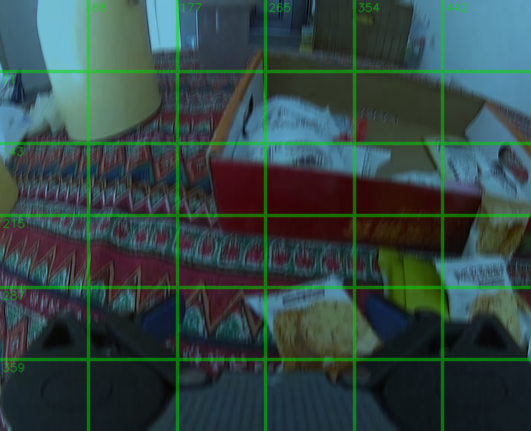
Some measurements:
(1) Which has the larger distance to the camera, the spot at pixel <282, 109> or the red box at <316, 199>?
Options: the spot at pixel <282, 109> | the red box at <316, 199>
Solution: the spot at pixel <282, 109>
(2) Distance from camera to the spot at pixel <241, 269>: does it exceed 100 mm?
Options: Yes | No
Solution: Yes
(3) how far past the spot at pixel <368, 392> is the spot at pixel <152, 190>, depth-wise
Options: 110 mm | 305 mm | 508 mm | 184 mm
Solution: 184 mm
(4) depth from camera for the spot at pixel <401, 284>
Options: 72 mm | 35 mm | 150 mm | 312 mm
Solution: 150 mm
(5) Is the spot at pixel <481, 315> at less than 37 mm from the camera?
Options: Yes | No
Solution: No
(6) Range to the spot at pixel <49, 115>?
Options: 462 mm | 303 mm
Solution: 303 mm
